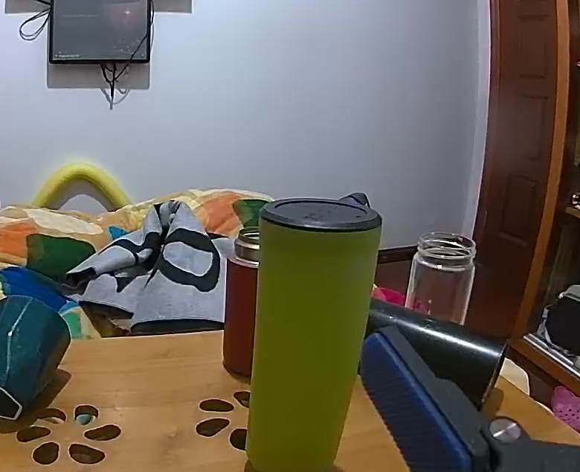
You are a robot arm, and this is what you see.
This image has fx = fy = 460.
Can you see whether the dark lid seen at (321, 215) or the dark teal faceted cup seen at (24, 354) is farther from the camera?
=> My answer is the dark teal faceted cup.
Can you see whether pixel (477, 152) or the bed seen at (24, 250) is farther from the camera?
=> My answer is pixel (477, 152).
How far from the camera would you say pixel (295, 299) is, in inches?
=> Close to 8.9 inches.
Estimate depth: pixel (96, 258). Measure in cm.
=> I'd estimate 69.3 centimeters.
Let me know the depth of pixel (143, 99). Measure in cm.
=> Its depth is about 173.8 centimeters.
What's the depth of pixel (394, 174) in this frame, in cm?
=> Its depth is about 237.6 centimeters.
